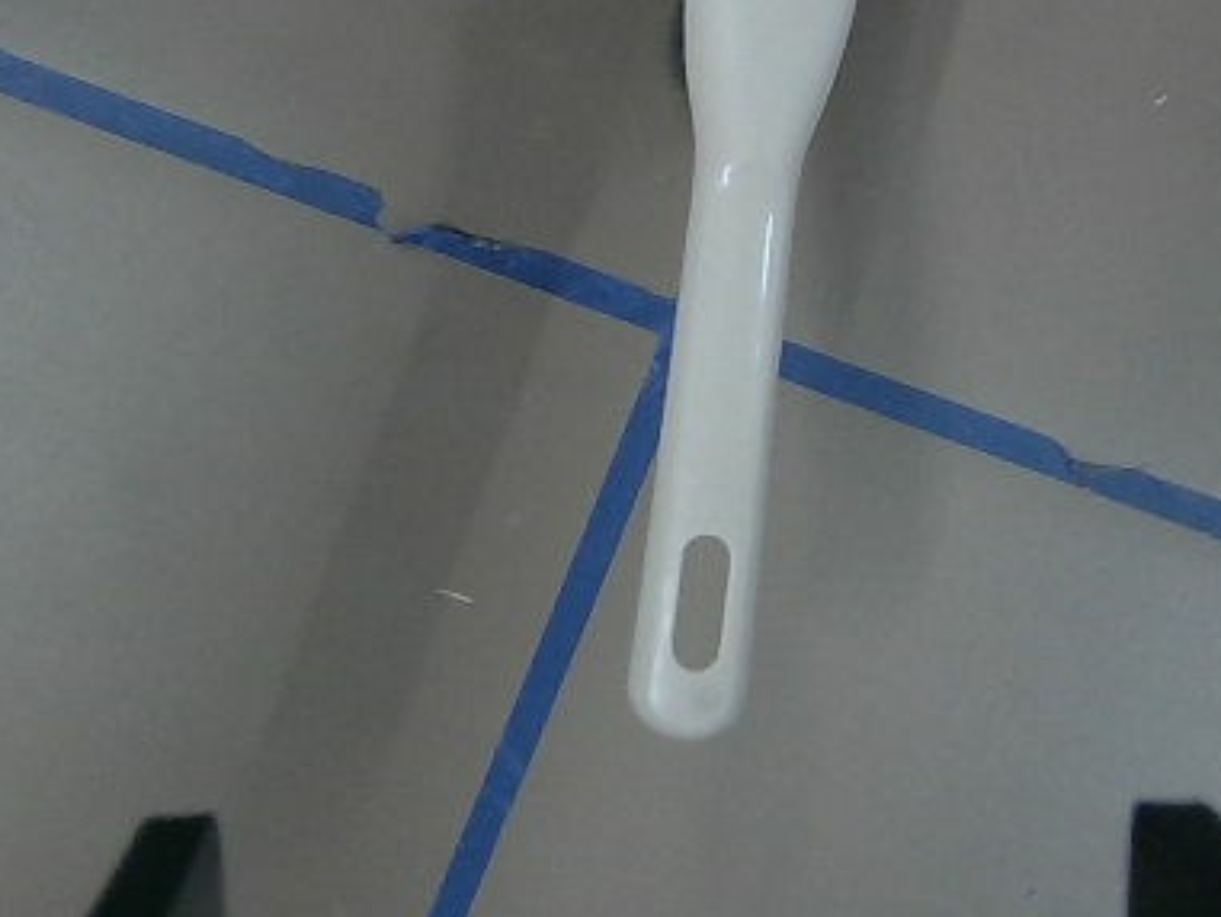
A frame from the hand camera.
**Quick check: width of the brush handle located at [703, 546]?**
roughly 2.3 cm

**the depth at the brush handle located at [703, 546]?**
roughly 31.1 cm

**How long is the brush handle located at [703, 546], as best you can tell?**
roughly 12.1 cm

